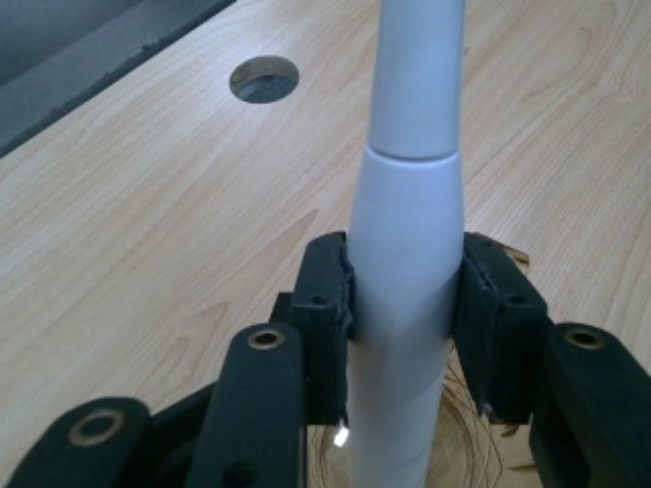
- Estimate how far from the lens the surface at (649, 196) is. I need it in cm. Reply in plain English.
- The surface at (649, 196) is at a depth of 24.1 centimetres.
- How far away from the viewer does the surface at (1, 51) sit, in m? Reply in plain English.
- The range from the camera to the surface at (1, 51) is 1.318 metres.
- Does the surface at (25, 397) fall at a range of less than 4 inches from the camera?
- no
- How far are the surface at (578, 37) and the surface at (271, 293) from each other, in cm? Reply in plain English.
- The estimated distance from the surface at (271, 293) to the surface at (578, 37) is 28.9 centimetres.
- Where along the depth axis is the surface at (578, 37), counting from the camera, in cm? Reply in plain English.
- The camera is separated from the surface at (578, 37) by 31.1 centimetres.
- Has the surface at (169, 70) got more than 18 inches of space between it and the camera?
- no
